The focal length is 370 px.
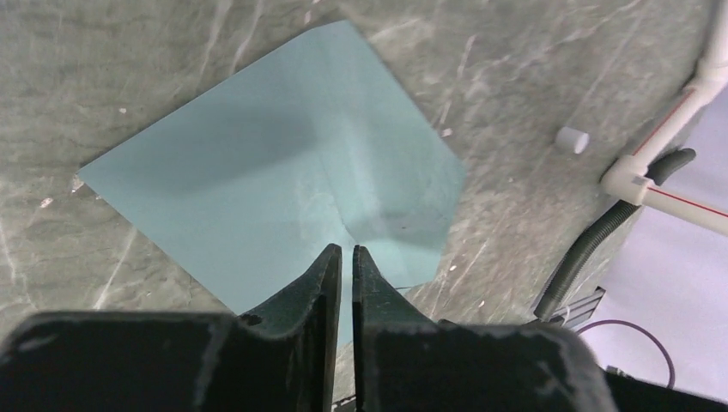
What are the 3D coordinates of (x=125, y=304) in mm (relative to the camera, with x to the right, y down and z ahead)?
(-115, 46, 177)

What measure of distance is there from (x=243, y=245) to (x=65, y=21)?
0.389ft

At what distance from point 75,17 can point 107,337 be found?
0.14m

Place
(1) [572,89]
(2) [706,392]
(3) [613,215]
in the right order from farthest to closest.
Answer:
(2) [706,392] > (3) [613,215] > (1) [572,89]

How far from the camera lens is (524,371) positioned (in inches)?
1.23

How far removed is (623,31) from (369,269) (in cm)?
36.4

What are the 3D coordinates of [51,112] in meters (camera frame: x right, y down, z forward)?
(-0.110, -0.034, 0.129)

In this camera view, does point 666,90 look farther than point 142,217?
Yes

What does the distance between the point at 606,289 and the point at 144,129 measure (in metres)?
0.87

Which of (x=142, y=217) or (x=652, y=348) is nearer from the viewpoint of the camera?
(x=142, y=217)

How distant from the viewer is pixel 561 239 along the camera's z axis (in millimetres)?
474

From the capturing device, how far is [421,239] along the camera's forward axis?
0.961ft

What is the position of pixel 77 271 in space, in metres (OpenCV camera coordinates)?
(-0.123, 0.027, 0.158)

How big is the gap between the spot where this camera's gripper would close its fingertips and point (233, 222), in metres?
0.07

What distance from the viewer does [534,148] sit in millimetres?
331

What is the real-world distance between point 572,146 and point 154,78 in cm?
33.5

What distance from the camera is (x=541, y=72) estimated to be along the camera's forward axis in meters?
0.29

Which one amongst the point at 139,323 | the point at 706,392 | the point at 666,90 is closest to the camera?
the point at 139,323

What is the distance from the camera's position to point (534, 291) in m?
0.51

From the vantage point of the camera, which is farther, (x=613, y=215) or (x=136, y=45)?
(x=613, y=215)

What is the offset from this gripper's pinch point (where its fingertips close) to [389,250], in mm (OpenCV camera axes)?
(25, 13, 124)

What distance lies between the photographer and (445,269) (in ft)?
1.11

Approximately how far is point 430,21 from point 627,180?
363 mm

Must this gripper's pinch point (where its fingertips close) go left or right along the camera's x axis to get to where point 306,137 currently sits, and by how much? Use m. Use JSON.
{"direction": "left", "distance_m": 0.023}

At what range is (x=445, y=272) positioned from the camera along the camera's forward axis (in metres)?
0.34

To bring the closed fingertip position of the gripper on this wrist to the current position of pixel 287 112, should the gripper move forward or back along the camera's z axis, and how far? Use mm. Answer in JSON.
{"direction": "forward", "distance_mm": 30}

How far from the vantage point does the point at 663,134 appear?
1.479 feet
